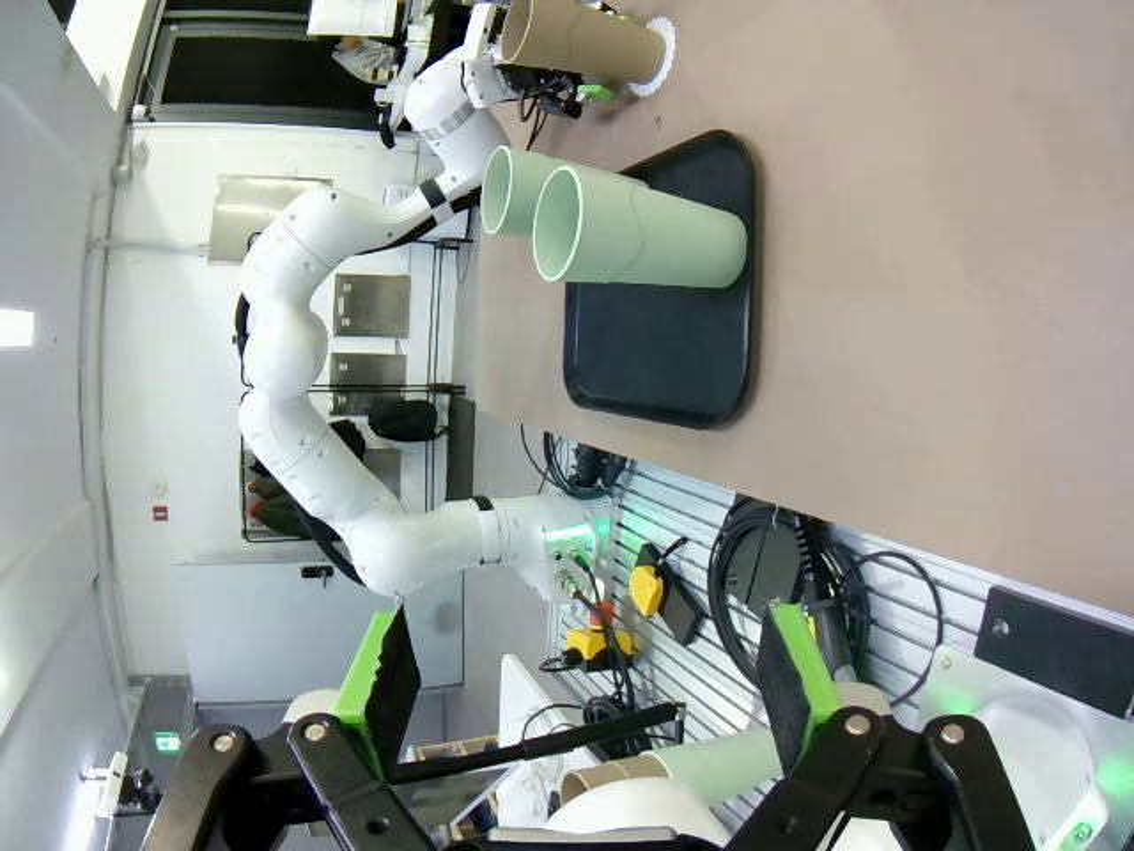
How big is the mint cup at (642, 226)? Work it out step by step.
Physical size ~ 17.2 cm
Endpoints: (534, 222), (745, 231)
Size in pixels = sqrt((745 - 534)**2 + (231 - 222)**2) = 211 px
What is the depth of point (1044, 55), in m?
0.239
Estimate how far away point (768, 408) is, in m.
0.484
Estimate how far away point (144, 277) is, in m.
3.326
